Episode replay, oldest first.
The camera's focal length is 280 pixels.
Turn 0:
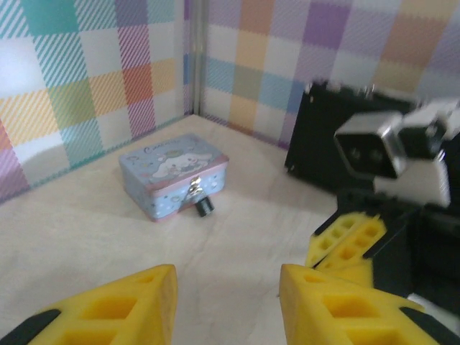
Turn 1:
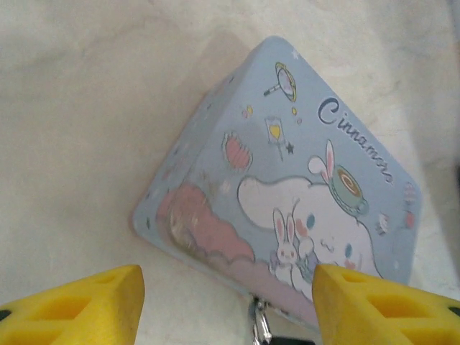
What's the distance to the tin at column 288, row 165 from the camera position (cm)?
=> 14.6 cm
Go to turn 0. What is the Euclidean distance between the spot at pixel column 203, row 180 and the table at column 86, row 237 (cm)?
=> 21.6 cm
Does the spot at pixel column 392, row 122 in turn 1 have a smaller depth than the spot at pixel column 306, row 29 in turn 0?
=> yes
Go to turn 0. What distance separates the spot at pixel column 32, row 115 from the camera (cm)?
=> 51.3 cm
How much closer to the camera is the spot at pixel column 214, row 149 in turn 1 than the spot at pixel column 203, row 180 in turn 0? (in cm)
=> 39.6 cm
